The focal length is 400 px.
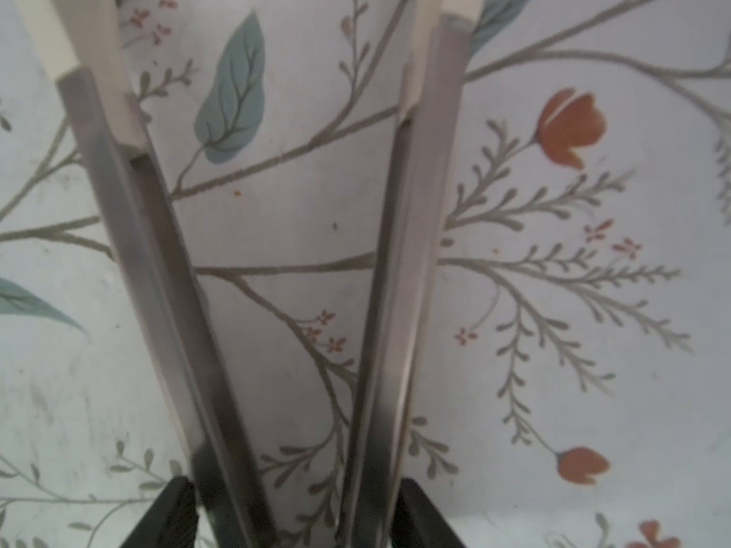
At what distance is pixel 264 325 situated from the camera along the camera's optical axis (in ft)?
0.31

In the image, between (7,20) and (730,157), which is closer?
(7,20)

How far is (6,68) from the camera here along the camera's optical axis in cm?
7.9

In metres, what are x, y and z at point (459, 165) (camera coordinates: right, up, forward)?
(0.021, 0.024, 0.097)

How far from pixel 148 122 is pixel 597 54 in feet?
0.34

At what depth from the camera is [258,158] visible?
9.0 centimetres

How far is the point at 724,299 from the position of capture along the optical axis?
0.11 metres

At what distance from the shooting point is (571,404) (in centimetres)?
10.6

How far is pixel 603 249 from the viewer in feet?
0.34

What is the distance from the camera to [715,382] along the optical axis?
110 millimetres

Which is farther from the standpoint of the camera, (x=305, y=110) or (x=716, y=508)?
(x=716, y=508)

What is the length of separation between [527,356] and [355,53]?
7.8 cm

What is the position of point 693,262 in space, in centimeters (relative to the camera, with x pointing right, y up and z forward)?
(7.4, 0.3, 10.7)

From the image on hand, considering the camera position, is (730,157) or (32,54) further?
(730,157)

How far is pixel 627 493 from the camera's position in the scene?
0.11 meters

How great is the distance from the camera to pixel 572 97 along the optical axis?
0.326 feet

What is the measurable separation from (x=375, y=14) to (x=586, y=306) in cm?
8.0

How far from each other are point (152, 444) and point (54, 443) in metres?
0.03

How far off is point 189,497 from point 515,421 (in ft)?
0.26

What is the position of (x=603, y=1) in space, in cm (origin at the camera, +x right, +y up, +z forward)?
(5.1, 5.6, 9.9)

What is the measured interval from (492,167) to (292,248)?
0.05 m
